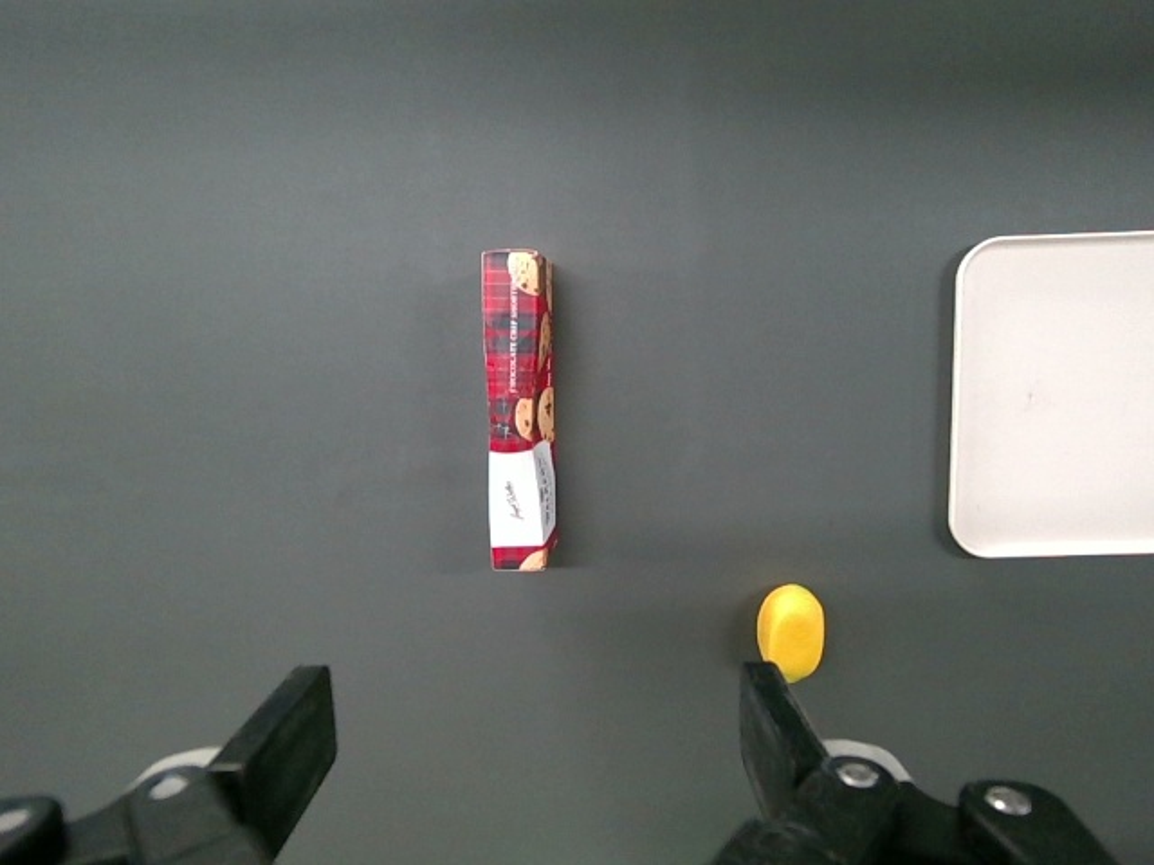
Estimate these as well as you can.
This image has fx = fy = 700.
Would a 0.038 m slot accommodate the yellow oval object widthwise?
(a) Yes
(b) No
b
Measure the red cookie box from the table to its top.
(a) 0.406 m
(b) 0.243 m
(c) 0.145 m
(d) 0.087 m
d
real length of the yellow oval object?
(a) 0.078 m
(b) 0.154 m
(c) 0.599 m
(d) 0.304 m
a
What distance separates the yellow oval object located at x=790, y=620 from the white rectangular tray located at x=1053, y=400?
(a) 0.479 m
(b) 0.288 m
b
